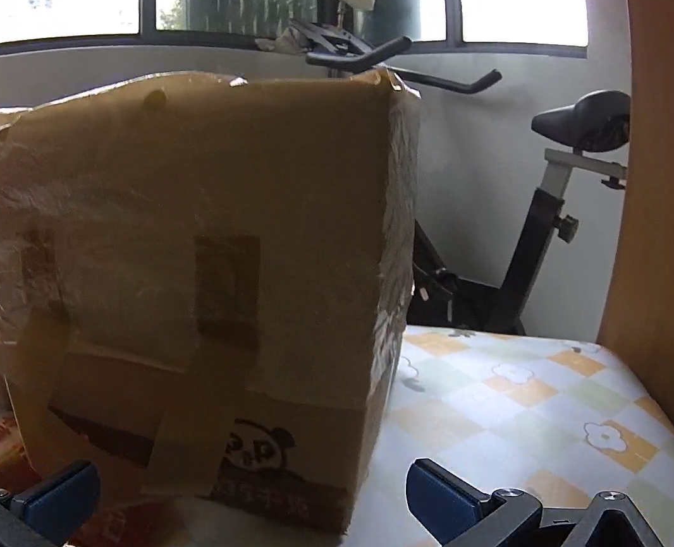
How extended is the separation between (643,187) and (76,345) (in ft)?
1.926

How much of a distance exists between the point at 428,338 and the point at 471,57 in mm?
1085

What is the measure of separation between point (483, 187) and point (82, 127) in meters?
1.260

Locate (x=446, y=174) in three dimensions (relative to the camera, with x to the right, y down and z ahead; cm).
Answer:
(33.5, -30.6, 140.1)

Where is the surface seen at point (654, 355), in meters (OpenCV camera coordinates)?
(0.385, 0.077, 0.474)

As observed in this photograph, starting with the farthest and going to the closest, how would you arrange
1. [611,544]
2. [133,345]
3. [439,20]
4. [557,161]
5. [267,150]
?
[439,20] > [557,161] > [133,345] > [267,150] > [611,544]

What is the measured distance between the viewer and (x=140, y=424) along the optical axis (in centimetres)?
22.9

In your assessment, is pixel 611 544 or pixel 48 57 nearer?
pixel 611 544

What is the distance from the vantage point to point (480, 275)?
4.442 ft

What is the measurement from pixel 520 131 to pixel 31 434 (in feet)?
4.229

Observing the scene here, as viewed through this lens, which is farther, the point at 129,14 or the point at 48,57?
the point at 129,14

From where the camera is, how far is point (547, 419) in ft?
1.145

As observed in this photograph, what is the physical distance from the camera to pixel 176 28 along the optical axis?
145.6 centimetres

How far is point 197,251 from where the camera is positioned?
19.2 centimetres

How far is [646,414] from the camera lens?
36.4 cm

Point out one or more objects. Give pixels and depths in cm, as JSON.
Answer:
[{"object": "red packet", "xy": [130, 534], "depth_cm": 20.2}, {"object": "exercise bike", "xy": [560, 196], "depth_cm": 88.9}]

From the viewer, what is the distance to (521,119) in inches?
46.51

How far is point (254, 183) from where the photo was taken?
7.04 inches
